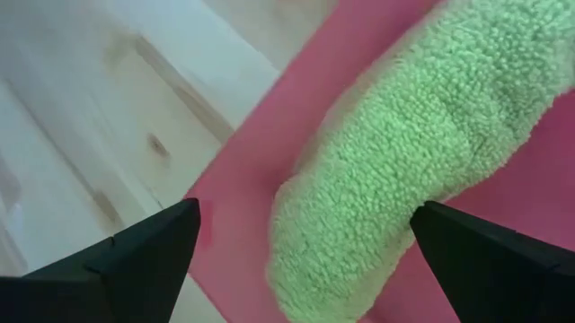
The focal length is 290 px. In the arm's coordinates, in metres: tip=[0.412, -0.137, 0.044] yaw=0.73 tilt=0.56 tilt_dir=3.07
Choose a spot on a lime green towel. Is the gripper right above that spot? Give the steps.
Lime green towel: at (436, 126)
Going straight down, the gripper lands at: (313, 211)
Error right in the picture ≈ 0.042 m
Error up in the picture ≈ 0.031 m
Picture right, in the arm's axes = (cos(yaw), sin(yaw)) = (cos(0.73), sin(0.73)) = (0.745, 0.667)
Picture up, in the arm's axes = (-sin(yaw), cos(yaw)) = (-0.667, 0.745)
Move = error right × picture right + error up × picture up = 0.042 × (0.745, 0.667) + 0.031 × (-0.667, 0.745) = (0.011, 0.051) m
Target = tip + move = (0.412, -0.137) + (0.011, 0.051) = (0.423, -0.086) m
Length of the move = √(0.011² + 0.051²) = 0.052 m
Lined up (within 0.02 m)? 0.052 ≥ 0.02, so no
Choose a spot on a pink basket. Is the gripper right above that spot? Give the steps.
Pink basket: at (522, 200)
Going straight down, the gripper lands at: (313, 211)
Error right in the picture ≈ 0.079 m
Error up in the picture ≈ 0.003 m
Picture right, in the arm's axes = (cos(yaw), sin(yaw)) = (cos(0.73), sin(0.73)) = (0.745, 0.667)
Picture up, in the arm's axes = (-sin(yaw), cos(yaw)) = (-0.667, 0.745)
Move = error right × picture right + error up × picture up = 0.079 × (0.745, 0.667) + 0.003 × (-0.667, 0.745) = (0.057, 0.055) m
Target = tip + move = (0.412, -0.137) + (0.057, 0.055) = (0.469, -0.082) m
Length of the move = √(0.057² + 0.055²) = 0.079 m
Lined up (within 0.02 m)? 0.079 ≥ 0.02, so no
